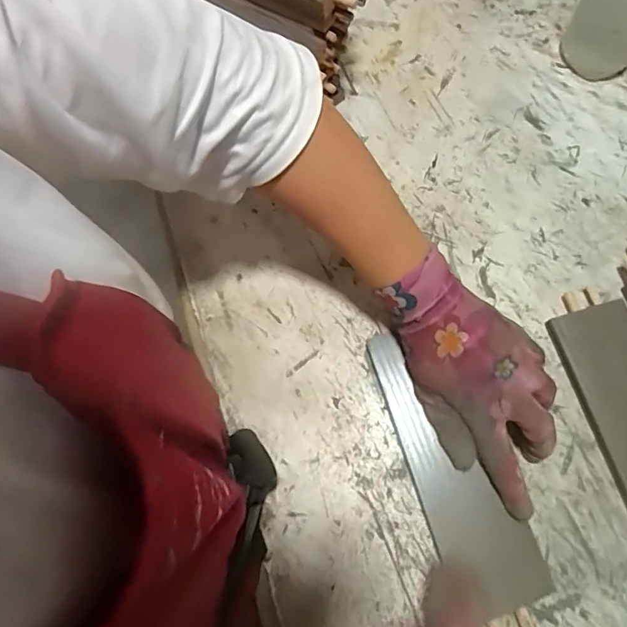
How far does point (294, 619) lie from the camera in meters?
0.363

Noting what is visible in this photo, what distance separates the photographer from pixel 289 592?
0.369 metres

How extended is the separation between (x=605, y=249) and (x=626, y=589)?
0.856ft

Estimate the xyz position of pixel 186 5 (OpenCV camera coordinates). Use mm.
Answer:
(-64, -155, 236)

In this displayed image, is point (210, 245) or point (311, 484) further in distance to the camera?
point (210, 245)

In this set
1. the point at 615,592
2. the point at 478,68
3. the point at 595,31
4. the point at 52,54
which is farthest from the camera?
the point at 478,68

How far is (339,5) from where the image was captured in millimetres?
370

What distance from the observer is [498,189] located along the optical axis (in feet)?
1.427

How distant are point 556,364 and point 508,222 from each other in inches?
5.26

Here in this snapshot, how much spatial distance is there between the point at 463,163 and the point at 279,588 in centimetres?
38.4

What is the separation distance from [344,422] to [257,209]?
0.691 feet

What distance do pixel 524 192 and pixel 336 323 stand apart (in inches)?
8.58

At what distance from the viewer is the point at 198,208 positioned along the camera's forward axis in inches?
18.58

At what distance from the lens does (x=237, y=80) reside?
0.253 meters

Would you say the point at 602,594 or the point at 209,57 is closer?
the point at 209,57

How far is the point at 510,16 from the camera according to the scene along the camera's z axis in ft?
1.640

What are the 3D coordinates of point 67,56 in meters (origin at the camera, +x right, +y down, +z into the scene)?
(-0.099, -0.105, 0.199)

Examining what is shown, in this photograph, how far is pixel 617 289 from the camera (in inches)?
15.49

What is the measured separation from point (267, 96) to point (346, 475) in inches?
10.83

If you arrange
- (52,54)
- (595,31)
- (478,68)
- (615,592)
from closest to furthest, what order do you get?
(52,54), (615,592), (595,31), (478,68)

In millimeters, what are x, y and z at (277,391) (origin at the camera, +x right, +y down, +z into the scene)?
(-26, 61, 409)

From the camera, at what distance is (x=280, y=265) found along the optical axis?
0.443 metres

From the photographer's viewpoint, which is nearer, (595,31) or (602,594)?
(602,594)
